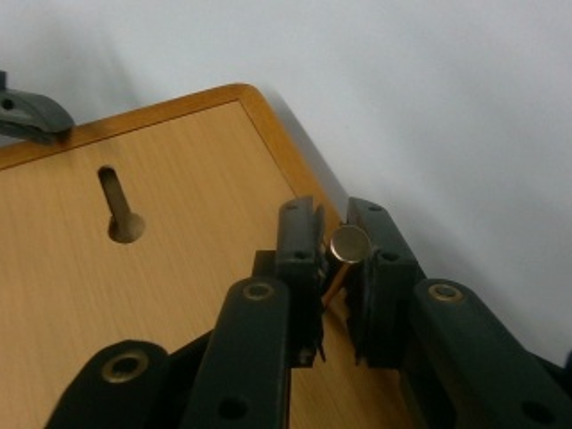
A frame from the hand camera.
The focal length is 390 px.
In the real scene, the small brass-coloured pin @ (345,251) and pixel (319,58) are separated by 113 mm, point to point.
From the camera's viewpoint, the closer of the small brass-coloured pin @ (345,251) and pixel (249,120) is the small brass-coloured pin @ (345,251).
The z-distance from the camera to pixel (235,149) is 144 mm.
